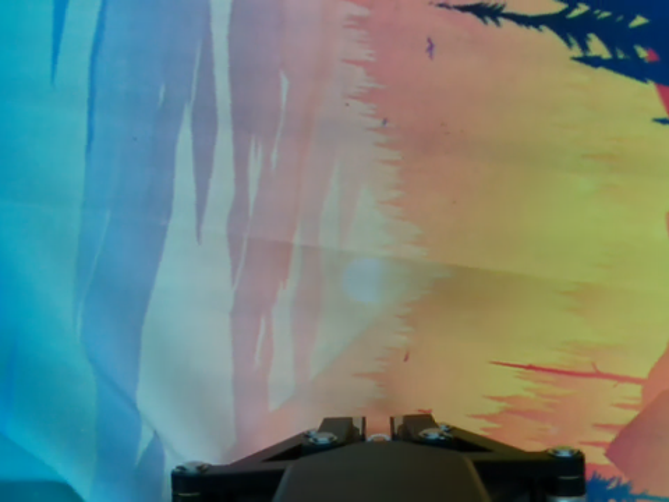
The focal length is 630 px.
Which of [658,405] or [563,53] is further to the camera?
[658,405]

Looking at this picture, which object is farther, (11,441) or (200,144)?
(11,441)

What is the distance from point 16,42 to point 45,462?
0.566 feet

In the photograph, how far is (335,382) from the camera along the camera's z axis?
0.275 m

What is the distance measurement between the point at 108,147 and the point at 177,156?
0.027 m

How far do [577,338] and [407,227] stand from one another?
93 millimetres

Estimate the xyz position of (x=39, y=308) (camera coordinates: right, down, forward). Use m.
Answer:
(-0.120, 0.024, 0.267)

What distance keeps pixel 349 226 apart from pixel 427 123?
53 mm

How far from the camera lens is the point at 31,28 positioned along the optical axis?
0.814 feet

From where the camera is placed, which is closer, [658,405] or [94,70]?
[94,70]

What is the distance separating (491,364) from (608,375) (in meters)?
0.055

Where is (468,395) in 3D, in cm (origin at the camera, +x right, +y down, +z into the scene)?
(6.0, 6.5, 27.8)

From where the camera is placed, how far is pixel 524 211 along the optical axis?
260 millimetres

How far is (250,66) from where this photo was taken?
249 millimetres

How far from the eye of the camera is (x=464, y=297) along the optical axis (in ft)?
0.880

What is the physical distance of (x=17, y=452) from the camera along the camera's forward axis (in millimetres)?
283

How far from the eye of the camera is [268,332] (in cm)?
26.9

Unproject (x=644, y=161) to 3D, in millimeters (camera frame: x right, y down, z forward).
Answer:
(129, -38, 256)

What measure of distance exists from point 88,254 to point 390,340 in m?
0.129

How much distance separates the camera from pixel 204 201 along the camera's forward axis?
258mm

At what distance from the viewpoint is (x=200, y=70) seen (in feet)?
0.817
